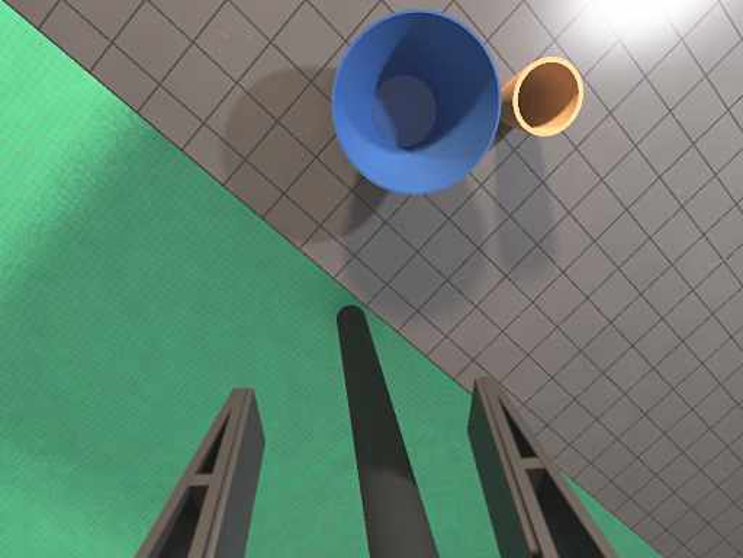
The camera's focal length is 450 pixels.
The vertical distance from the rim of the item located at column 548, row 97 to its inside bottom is 6 cm.
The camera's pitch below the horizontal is 71°.
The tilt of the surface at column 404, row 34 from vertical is 31°.
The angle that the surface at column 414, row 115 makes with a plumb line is 90°.
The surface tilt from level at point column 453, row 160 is 59°.
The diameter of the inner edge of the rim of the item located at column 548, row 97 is 5 cm.
